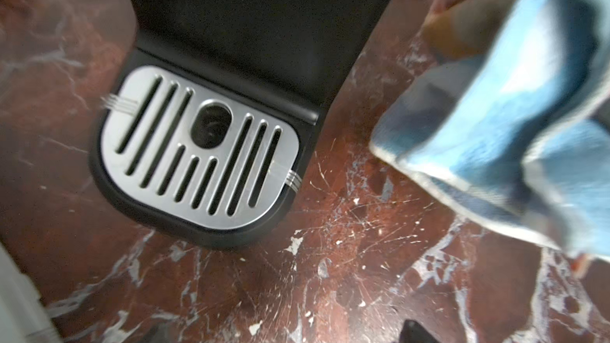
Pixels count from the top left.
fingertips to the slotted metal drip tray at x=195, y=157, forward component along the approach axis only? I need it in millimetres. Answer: 74 millimetres
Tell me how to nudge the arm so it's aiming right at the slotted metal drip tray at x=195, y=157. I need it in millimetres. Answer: left 49 millimetres and up 36 millimetres
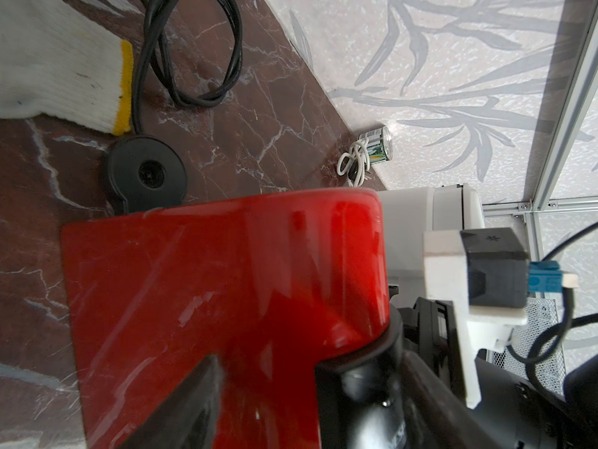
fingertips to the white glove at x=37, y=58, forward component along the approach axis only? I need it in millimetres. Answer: 122 millimetres
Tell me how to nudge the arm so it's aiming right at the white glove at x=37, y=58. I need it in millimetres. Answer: left 170 millimetres and up 103 millimetres
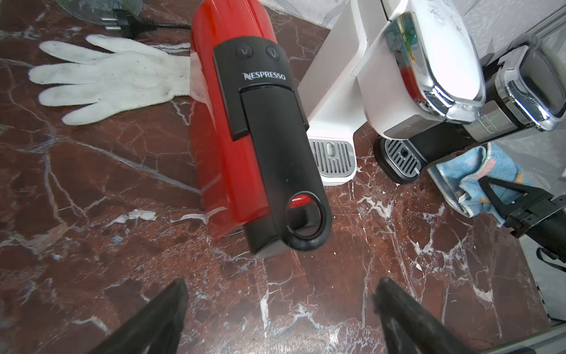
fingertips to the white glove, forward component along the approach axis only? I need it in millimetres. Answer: 265 millimetres
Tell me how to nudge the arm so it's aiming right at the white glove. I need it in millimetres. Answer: left 252 millimetres and up 78 millimetres
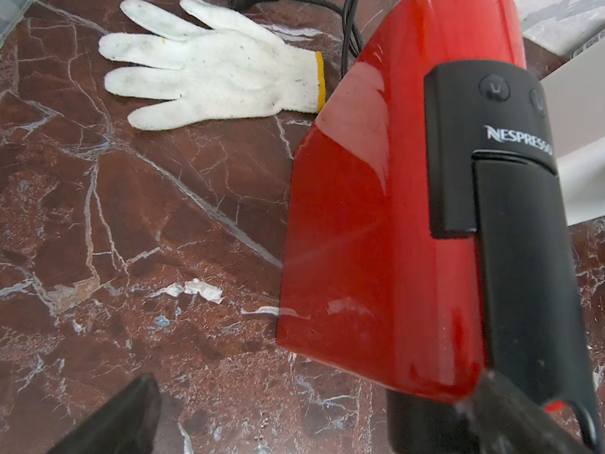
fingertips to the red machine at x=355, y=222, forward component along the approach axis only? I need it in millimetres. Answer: 90 millimetres
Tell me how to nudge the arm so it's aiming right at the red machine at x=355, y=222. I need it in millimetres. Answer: right 22 millimetres and up 4 millimetres
